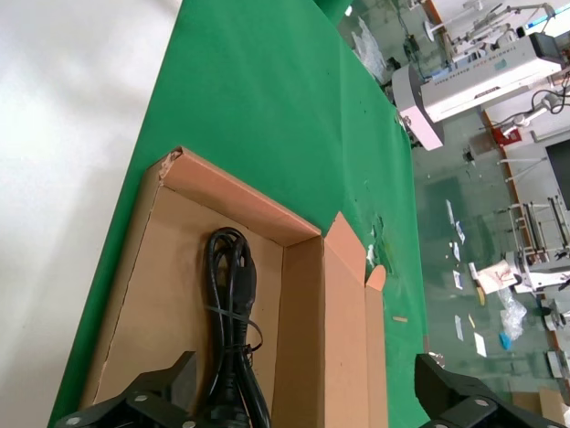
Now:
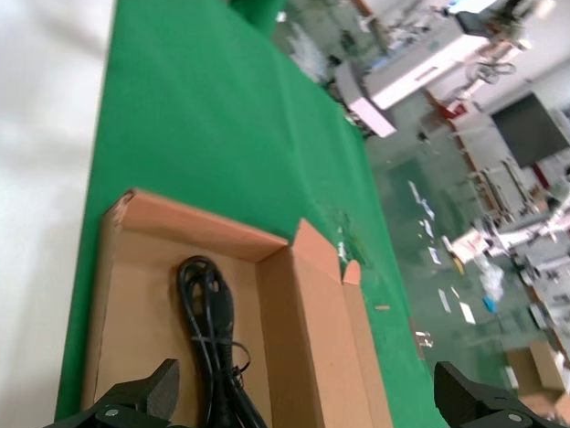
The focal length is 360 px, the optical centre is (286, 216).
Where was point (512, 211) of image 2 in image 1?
[549, 251]
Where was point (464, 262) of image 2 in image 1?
[487, 292]
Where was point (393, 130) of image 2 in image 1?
[440, 145]
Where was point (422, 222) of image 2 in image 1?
[451, 244]
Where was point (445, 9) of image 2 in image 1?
[521, 29]
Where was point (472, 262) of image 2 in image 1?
[496, 295]
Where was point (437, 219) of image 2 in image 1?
[467, 243]
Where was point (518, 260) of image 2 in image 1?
[544, 302]
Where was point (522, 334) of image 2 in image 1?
[533, 378]
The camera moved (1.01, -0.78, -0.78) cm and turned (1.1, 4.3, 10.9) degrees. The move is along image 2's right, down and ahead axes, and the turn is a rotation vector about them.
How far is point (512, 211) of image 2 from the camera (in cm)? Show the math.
Match in image 1: (549, 251)
Lens distortion: small
Without the rotation = (549, 251) rotated by (-1.1, -4.3, -10.9) degrees = (512, 211)
Parallax in x = 512 - 512 = 0 px, too small to triangulate
Estimated depth ≈ 521.1 cm
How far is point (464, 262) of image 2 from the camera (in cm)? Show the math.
Match in image 1: (487, 292)
Lens distortion: small
Without the rotation = (487, 292) rotated by (-1.1, -4.3, -10.9) degrees = (464, 261)
Parallax in y = 261 - 262 = -1 px, too small to triangulate
Estimated depth ≈ 383.7 cm
